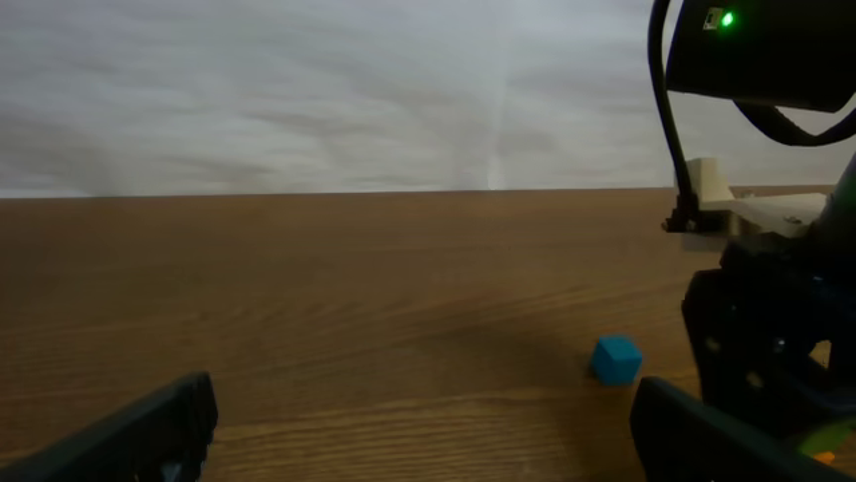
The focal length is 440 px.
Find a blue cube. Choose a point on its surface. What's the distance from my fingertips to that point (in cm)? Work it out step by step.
Where the fingertips would meet: pixel (419, 402), depth ≈ 9.6 cm
Blue cube: pixel (615, 360), depth ≈ 33.2 cm
Forward = object depth - fingertip depth = 33.2 - 9.6 = 23.6 cm
Right of the fingertips ≈ 15.1 cm
Down from the fingertips ≈ 5.5 cm
Distance = √(forward² + right² + down²) = √(23.6² + 15.1² + 5.5²) = 28.6 cm
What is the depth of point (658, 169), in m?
0.724
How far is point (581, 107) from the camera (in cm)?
64.1
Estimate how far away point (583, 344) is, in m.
0.383
